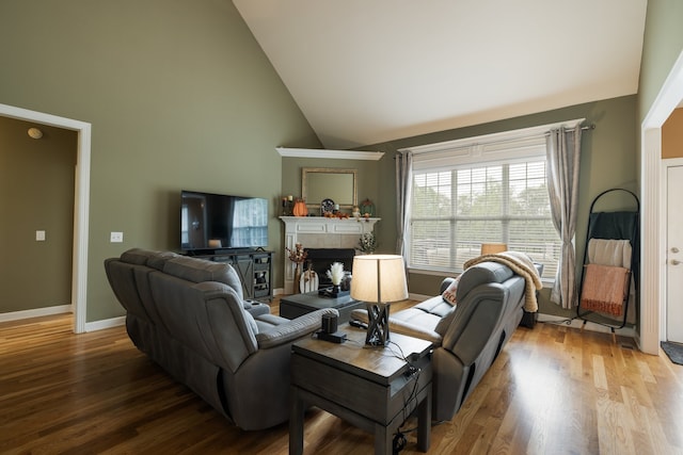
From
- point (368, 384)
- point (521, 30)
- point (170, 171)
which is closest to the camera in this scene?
point (368, 384)

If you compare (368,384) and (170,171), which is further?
(170,171)

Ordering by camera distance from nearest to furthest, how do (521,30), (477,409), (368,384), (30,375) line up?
(368,384) < (477,409) < (30,375) < (521,30)

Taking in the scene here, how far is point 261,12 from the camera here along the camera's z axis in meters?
4.64

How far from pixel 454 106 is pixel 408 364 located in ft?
14.0

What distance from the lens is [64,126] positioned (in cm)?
348

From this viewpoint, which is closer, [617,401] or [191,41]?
[617,401]

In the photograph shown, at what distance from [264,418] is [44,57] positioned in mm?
4206

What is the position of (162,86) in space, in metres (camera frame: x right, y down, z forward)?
(-2.39, -1.88, 4.23)

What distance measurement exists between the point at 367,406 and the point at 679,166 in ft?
14.6

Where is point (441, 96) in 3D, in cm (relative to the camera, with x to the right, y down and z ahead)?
(146, -193, 465)

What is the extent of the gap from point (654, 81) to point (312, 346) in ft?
11.7

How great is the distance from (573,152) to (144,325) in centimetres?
507

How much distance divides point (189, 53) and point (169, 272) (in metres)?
3.78

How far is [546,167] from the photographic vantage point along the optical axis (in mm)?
4207

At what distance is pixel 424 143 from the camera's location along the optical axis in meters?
5.44

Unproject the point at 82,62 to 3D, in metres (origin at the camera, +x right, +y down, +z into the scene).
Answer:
(-2.91, -1.86, 3.57)

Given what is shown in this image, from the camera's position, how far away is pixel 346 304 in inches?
134

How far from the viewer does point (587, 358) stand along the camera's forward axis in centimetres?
305

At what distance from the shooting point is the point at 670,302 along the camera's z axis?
11.8 ft

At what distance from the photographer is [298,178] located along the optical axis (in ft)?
19.1

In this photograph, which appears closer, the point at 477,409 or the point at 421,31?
the point at 477,409

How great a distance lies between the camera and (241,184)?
520 centimetres
